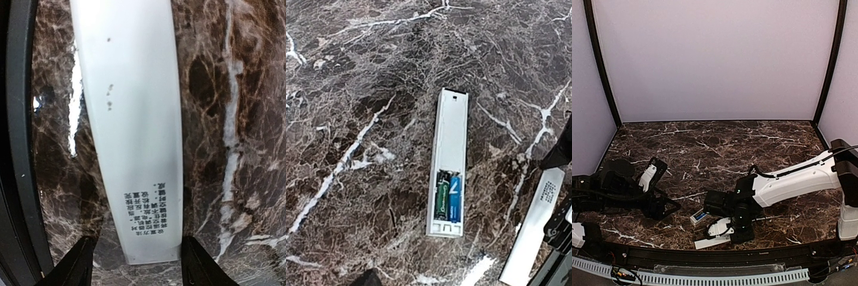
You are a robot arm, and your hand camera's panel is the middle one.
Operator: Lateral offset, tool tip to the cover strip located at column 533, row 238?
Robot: 6.4 centimeters right
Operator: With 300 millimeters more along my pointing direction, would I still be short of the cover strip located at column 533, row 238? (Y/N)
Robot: N
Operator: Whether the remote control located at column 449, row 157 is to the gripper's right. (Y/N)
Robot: N
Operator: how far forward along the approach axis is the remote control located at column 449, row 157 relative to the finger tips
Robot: Roughly 16.1 centimeters
